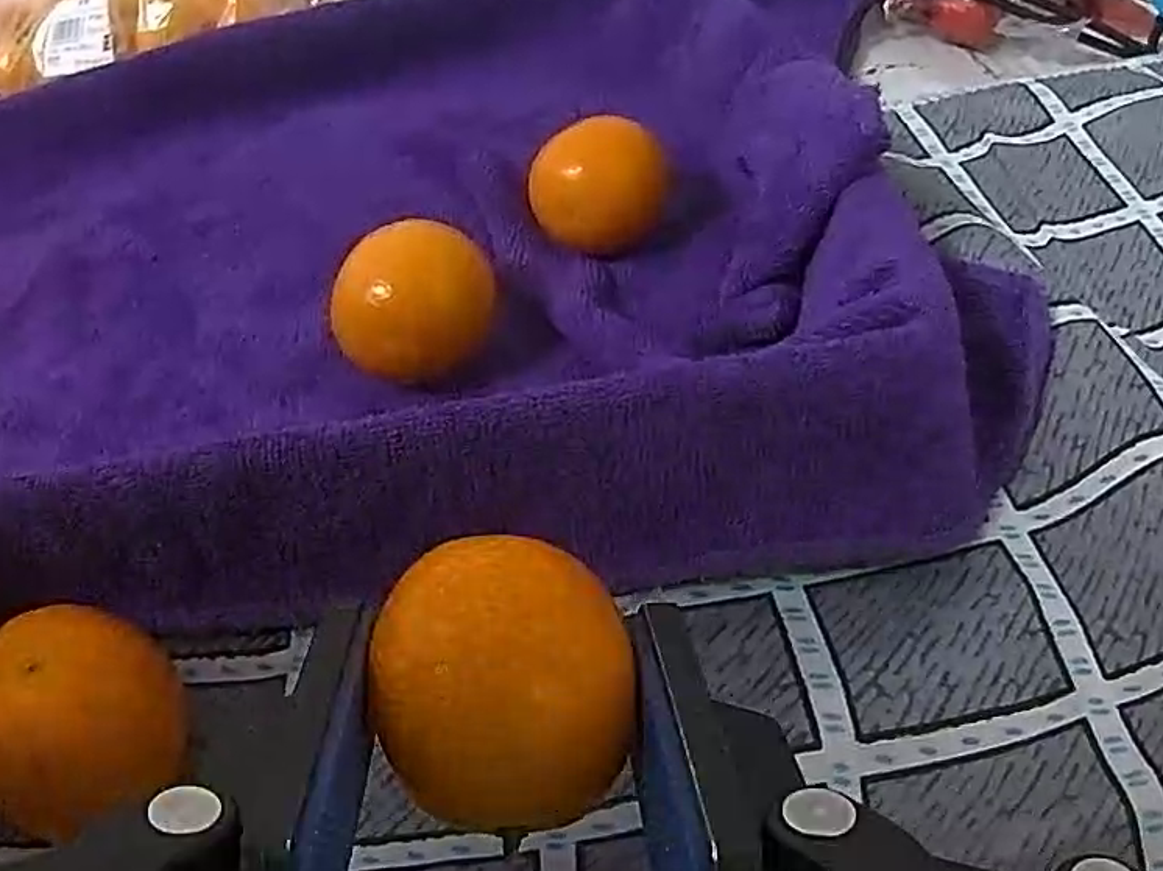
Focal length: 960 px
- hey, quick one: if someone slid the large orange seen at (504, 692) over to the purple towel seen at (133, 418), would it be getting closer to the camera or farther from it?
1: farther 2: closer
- 1
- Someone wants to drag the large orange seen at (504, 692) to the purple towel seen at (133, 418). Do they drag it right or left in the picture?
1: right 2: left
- 2
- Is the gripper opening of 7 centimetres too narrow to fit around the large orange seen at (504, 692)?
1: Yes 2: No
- 2
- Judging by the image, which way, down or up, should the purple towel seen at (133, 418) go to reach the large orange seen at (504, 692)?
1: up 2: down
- 2
